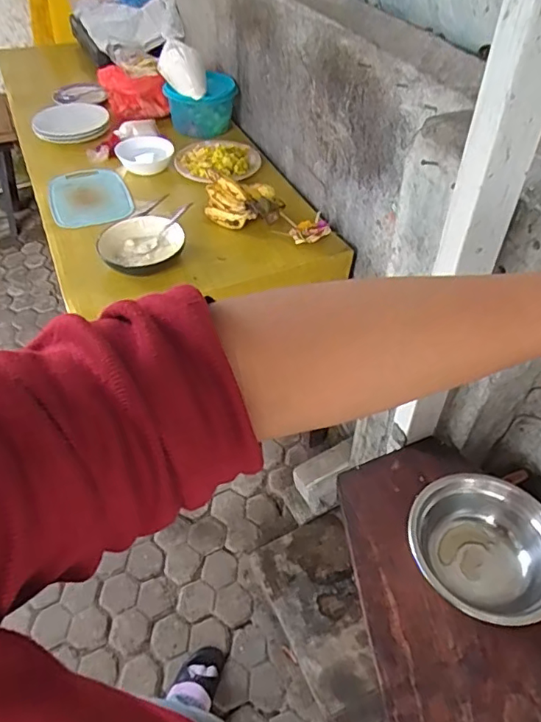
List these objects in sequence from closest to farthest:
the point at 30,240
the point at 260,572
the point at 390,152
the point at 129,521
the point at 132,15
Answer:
the point at 129,521 < the point at 390,152 < the point at 260,572 < the point at 132,15 < the point at 30,240

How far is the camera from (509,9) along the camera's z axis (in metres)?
0.428

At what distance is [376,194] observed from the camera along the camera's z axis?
40.31 inches

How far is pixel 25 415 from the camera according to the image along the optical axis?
0.701ft

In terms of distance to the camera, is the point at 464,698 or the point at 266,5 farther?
the point at 266,5

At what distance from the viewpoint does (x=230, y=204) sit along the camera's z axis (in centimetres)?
114.5

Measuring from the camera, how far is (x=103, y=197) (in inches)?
48.84

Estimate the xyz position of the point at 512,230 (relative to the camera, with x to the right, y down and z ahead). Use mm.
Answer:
(270, -145, 593)

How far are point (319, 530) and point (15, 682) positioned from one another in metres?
1.323

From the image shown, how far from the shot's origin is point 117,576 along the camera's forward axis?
55.34 inches

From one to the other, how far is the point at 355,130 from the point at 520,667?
0.909 metres

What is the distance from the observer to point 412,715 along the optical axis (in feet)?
2.025

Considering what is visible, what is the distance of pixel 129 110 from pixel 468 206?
4.073 feet

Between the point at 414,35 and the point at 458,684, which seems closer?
the point at 458,684

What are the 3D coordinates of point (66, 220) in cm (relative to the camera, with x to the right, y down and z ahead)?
(-47.5, -32.7, 121.5)

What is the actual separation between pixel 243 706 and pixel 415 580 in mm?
761

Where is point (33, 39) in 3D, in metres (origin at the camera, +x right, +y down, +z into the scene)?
(-0.945, -1.281, 2.049)

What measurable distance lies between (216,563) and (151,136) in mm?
1140

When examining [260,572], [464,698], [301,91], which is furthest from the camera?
[260,572]

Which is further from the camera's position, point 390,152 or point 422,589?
point 390,152

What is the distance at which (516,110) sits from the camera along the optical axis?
47.5cm

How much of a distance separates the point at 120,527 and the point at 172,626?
1232 mm

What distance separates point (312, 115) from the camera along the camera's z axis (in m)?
1.158
